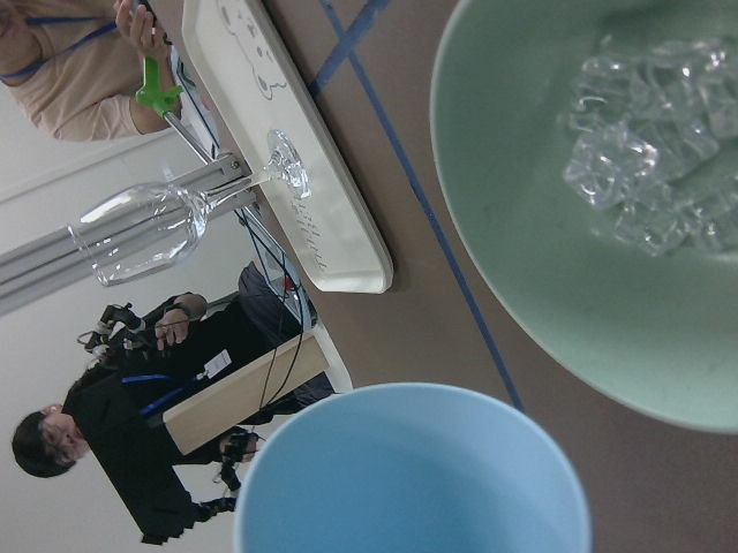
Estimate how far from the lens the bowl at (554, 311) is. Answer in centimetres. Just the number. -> 20
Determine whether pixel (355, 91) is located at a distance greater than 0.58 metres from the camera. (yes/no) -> no
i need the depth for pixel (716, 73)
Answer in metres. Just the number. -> 0.15
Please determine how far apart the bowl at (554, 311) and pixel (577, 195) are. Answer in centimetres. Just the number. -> 4
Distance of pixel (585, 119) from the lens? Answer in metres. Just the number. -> 0.19
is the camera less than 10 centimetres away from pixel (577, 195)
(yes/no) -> no
